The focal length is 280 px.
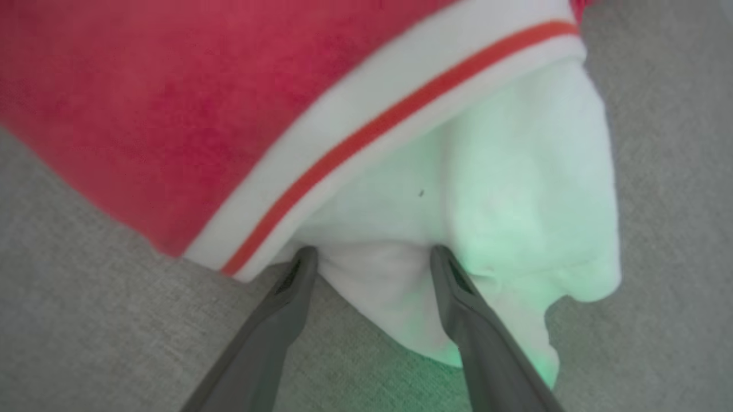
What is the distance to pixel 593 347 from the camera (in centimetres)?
10.5

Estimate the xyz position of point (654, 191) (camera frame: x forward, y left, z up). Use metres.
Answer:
(0.111, -0.118, 0.005)

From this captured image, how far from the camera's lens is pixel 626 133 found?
10.7 centimetres

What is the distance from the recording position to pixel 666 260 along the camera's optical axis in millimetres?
113

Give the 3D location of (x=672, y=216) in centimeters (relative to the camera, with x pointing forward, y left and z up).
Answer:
(11.4, -13.0, -0.5)

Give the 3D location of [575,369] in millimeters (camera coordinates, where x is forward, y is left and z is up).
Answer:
(104, -80, -62)

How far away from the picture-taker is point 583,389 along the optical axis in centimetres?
10.6

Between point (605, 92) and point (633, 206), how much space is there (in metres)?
0.05

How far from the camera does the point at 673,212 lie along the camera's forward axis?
0.373ft

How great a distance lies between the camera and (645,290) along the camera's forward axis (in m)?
0.11

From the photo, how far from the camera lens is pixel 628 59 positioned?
109mm

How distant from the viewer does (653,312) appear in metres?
0.11

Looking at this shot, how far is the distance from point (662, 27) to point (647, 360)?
14.5 cm

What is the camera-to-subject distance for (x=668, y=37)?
116 mm
